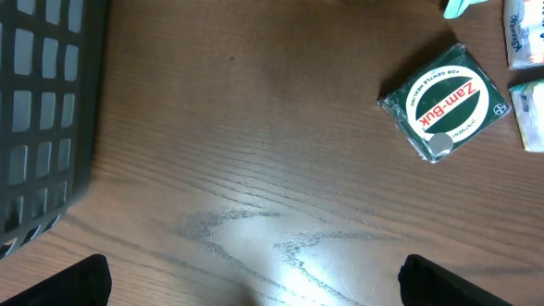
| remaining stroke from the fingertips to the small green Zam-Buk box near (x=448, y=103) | 14.3 centimetres |
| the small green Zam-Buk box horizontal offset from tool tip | 14.2 centimetres right |
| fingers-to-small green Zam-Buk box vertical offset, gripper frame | 1.9 centimetres up |
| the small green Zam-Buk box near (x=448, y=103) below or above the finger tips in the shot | above |
